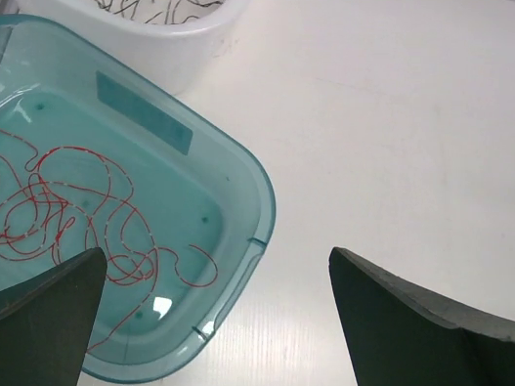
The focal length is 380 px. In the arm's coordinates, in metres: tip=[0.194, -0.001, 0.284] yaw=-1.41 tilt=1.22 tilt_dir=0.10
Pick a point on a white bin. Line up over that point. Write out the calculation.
White bin: pixel (169, 55)
Spot straight below the gripper: (178, 308)
Offset right in the picture ≈ -0.023 m
Offset up in the picture ≈ 0.234 m
Picture right, in the arm's axes = (cos(yaw), sin(yaw)) = (cos(-1.41), sin(-1.41)) = (0.160, -0.987)
Picture up, in the arm's axes = (-sin(yaw), cos(yaw)) = (0.987, 0.160)
Move = offset right · picture right + offset up · picture up = -0.023 · (0.160, -0.987) + 0.234 · (0.987, 0.160) = (0.227, 0.060) m
Target = tip + move = (0.194, -0.001) + (0.227, 0.060) = (0.421, 0.059) m
Length of the move = √(0.227² + 0.060²) = 0.235 m
Already lined up (within 0.02 m)? 0.235 ≥ 0.02, so no
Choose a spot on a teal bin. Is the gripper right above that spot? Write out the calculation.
Teal bin: pixel (47, 154)
Spot straight below the gripper: (178, 308)
Offset right in the picture ≈ -0.155 m
Offset up in the picture ≈ 0.168 m
Picture right, in the arm's axes = (cos(yaw), sin(yaw)) = (cos(-1.41), sin(-1.41)) = (0.160, -0.987)
Picture up, in the arm's axes = (-sin(yaw), cos(yaw)) = (0.987, 0.160)
Move = offset right · picture right + offset up · picture up = -0.155 · (0.160, -0.987) + 0.168 · (0.987, 0.160) = (0.141, 0.180) m
Target = tip + move = (0.194, -0.001) + (0.141, 0.180) = (0.335, 0.179) m
Length of the move = √(0.141² + 0.180²) = 0.229 m
Lined up (within 0.02 m)? 0.229 ≥ 0.02, so no
